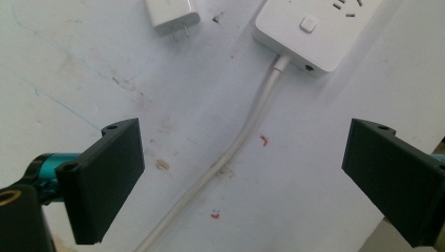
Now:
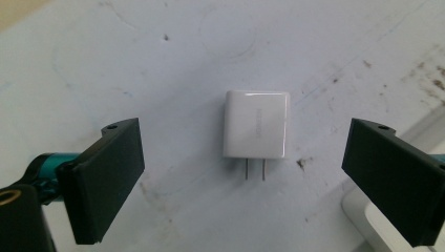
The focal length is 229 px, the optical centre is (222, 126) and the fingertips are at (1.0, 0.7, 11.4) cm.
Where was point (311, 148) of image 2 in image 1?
[219, 6]
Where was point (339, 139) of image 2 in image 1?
out of view
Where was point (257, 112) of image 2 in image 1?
out of view
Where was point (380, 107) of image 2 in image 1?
out of view
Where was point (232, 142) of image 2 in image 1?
[152, 11]
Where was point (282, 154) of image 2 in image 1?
[190, 9]
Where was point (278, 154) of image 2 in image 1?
[188, 11]
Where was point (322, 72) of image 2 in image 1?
out of view
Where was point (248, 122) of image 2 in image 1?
out of view
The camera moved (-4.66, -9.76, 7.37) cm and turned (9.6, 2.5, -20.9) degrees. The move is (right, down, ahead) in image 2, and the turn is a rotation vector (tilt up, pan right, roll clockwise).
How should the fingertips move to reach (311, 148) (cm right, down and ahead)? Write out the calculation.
Same point in image 1: (219, 6)
Lens distortion: small
Without the rotation = (219, 6) rotated by (-9.6, -2.5, 20.9) degrees = (243, 55)
Shift in y = 55 - 148 = -93 px
Pixels from centre = 55 - 126 = -71 px
Depth = (focal length * move down - pixels from centre * move ahead) / shift = (229 * (-9.76) - (-71) * 7.37) / (-93) = (-2235.04 - (-523.27)) / (-93) = -1711.77 / (-93) = 18.4 cm
Right of the camera = (x - centre x) * depth / focal length = (311 - 222) * 18.4 / 229 = 7.2 cm
Down from the camera = (y - centre y) * depth / focal length = (148 - 126) * 18.4 / 229 = 1.8 cm
Offset = (right, down, depth) - fingertips = (7.2, 1.8, 18.4) - (1.0, 0.7, 11.4) = (6.2, 1.1, 7.0) cm
Between the fingers? no
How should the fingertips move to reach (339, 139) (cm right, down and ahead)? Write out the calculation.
Same point in image 1: out of view, so can't triangulate
Estimated depth ~ 18.3 cm
Right of the camera = (x - centre x) * depth / focal length = (339 - 222) * 18.3 / 229 = 9.3 cm
Down from the camera = (y - centre y) * depth / focal length = (139 - 126) * 18.3 / 229 = 1.0 cm
Offset = (right, down, depth) - fingertips = (9.3, 1.0, 18.3) - (1.0, 0.7, 11.4) = (8.3, 0.3, 6.9) cm
Between the fingers? no
